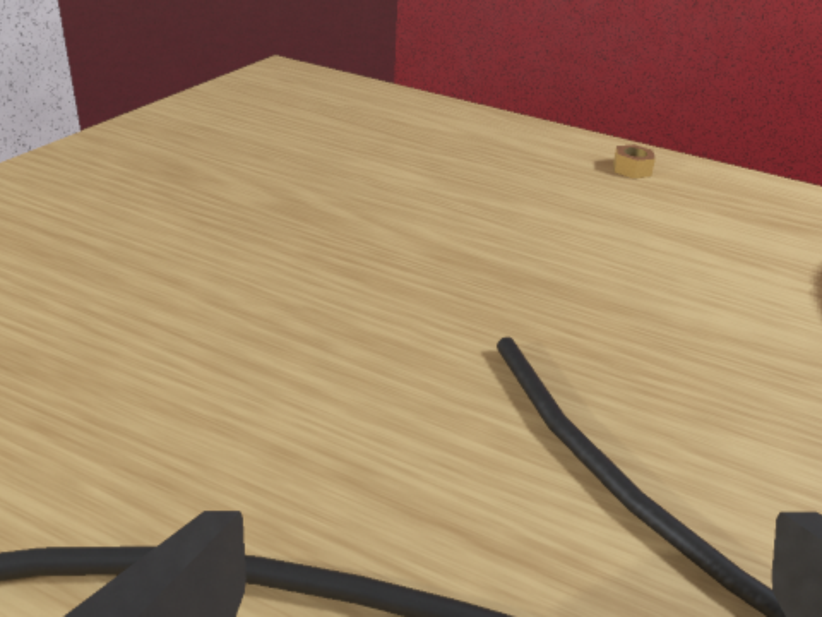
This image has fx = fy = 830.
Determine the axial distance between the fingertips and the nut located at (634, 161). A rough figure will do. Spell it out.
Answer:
twenty-eight centimetres
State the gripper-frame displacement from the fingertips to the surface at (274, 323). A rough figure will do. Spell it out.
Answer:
left by seven centimetres / up by one centimetre / forward by fourteen centimetres
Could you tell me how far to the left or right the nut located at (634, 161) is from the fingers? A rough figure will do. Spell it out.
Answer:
right by eight centimetres
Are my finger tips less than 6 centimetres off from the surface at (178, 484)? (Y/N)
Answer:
N
